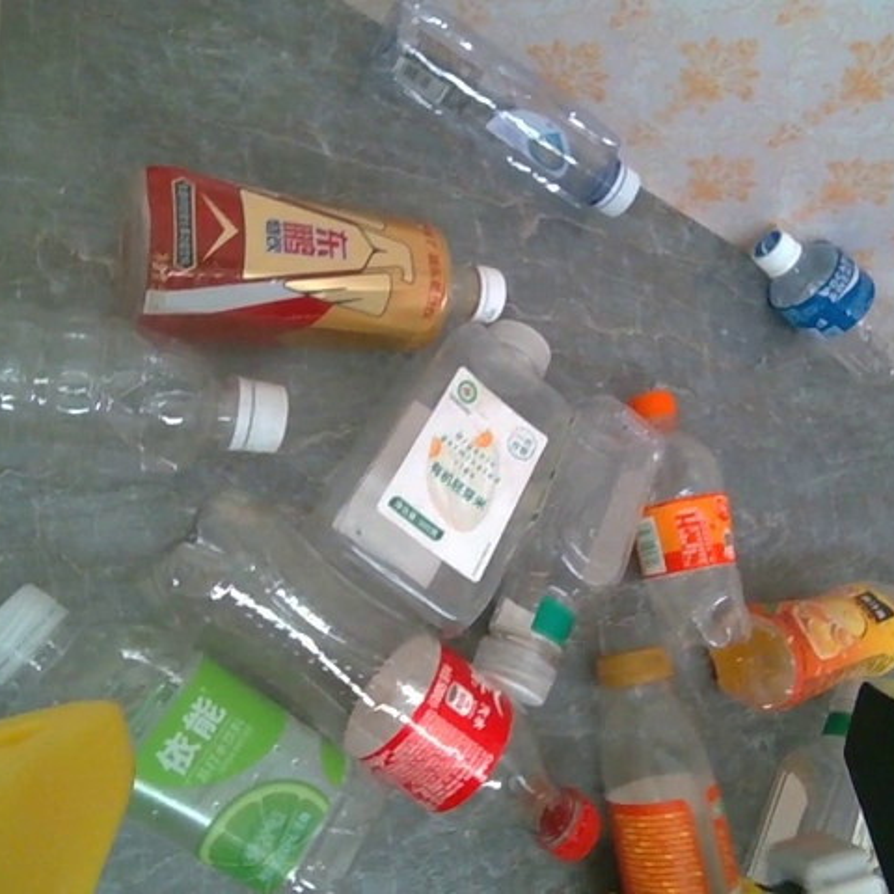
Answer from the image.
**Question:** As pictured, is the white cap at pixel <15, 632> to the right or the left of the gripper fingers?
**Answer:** left

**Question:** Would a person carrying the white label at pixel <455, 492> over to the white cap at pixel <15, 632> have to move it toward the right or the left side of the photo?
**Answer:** left

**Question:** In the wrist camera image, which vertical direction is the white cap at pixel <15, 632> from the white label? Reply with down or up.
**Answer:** down

